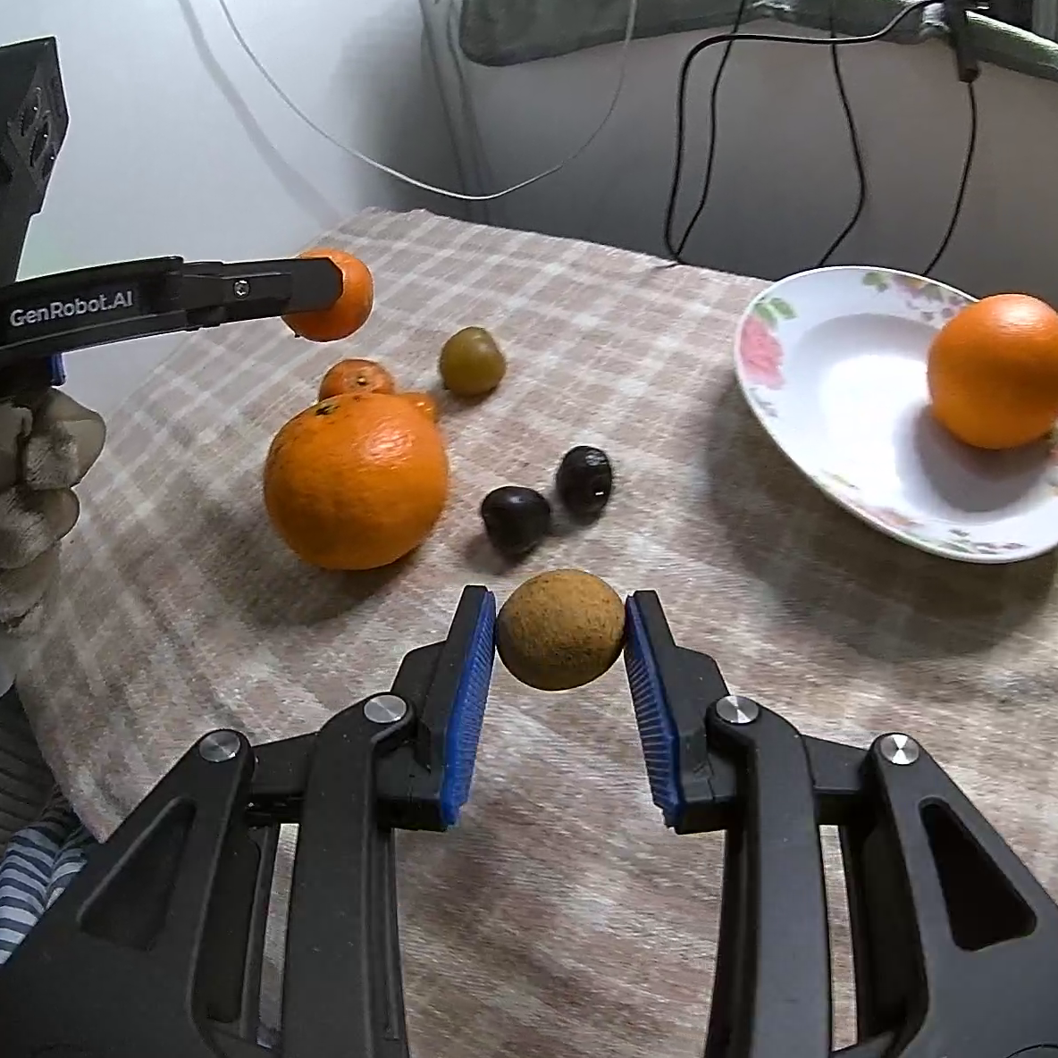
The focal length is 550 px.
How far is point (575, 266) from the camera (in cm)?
33.4
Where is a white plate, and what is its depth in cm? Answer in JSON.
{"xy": [828, 351], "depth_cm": 23.7}
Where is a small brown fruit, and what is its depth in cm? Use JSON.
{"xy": [560, 629], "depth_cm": 10.7}
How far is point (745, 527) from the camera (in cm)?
19.8
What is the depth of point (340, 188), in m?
0.448
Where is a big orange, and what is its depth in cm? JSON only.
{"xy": [357, 472], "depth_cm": 17.3}
